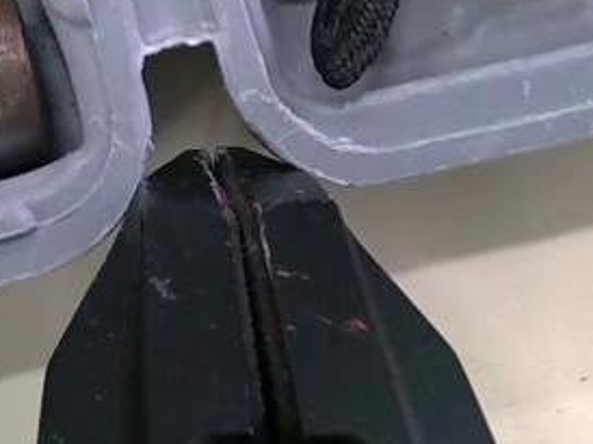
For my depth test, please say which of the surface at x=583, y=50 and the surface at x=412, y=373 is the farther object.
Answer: The farther one is the surface at x=583, y=50.
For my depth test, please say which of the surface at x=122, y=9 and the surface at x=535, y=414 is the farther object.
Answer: The farther one is the surface at x=535, y=414.
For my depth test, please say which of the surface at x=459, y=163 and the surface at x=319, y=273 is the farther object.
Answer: The farther one is the surface at x=459, y=163.
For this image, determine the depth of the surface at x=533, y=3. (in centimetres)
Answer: I'd estimate 10.9 cm.
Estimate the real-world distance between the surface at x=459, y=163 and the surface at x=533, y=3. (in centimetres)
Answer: It comes to 2.9 cm.
